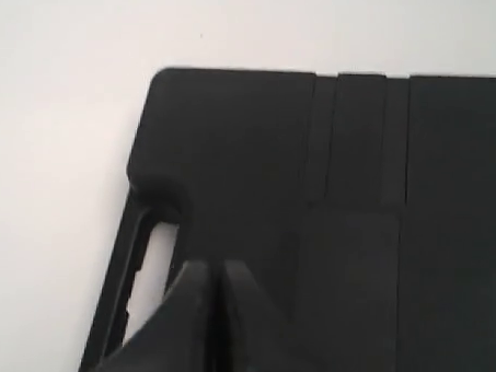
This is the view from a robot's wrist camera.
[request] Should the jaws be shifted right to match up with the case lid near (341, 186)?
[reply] yes
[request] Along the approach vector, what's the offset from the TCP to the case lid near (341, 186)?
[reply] approximately 157 mm
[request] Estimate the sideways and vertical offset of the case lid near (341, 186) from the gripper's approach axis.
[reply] right by 68 mm / down by 28 mm
